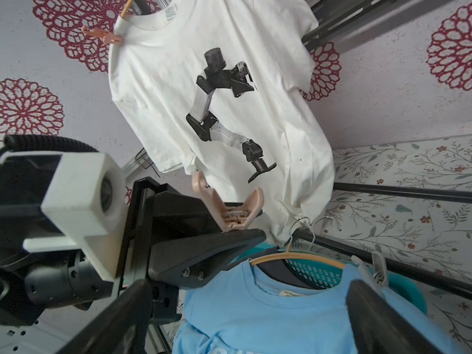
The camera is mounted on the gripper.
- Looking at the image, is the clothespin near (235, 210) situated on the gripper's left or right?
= left
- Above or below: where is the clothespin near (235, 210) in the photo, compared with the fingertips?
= Above.
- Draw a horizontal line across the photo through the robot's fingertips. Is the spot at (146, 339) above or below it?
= Below.
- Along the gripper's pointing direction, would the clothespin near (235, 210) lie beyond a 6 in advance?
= No.
